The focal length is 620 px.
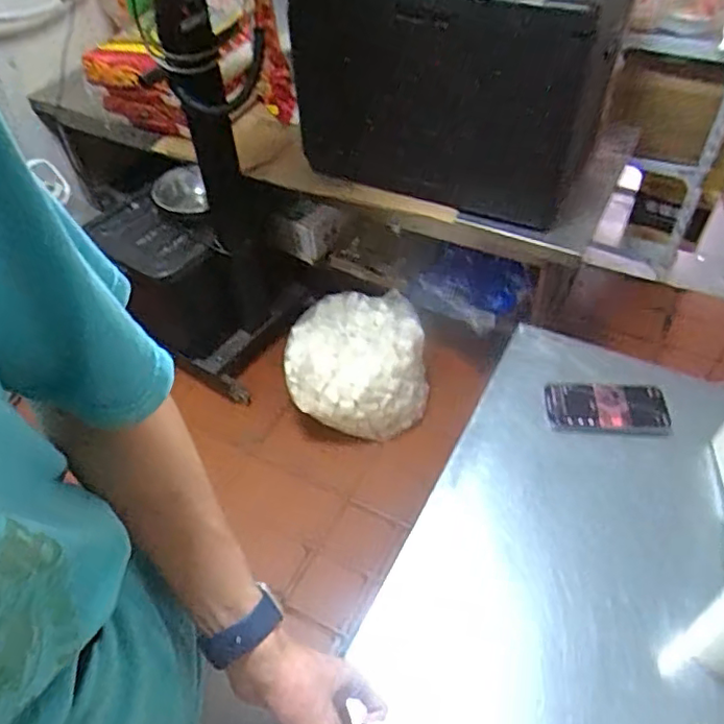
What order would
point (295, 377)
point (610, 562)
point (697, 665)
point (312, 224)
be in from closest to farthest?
point (697, 665) → point (610, 562) → point (295, 377) → point (312, 224)

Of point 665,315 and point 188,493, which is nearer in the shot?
point 188,493

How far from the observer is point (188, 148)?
5.913 ft

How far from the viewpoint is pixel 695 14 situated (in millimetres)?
1735

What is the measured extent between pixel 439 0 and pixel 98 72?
1.039 meters

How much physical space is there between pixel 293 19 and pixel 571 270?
906 millimetres

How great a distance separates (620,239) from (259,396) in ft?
5.195

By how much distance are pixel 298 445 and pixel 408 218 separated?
0.700 m

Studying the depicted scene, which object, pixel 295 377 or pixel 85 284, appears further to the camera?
pixel 295 377

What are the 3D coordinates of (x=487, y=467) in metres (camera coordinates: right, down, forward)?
(0.147, 0.124, 0.725)

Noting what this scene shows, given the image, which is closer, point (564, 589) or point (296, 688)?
point (296, 688)

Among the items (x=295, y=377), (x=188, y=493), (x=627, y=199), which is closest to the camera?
(x=188, y=493)

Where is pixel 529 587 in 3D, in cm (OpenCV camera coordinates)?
(17.3, 23.3, 64.1)

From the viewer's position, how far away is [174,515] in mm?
419

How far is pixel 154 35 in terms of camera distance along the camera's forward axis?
131.7 cm

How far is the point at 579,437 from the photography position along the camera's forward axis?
748mm

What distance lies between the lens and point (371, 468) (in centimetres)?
174.4

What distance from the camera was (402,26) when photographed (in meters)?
1.277

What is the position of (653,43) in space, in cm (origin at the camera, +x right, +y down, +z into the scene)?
(81.7, -89.3, 174.0)

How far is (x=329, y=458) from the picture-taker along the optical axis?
1761 mm

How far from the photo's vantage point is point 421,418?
1.727 metres

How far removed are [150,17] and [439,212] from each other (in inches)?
29.92

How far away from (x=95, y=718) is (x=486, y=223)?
1361 millimetres
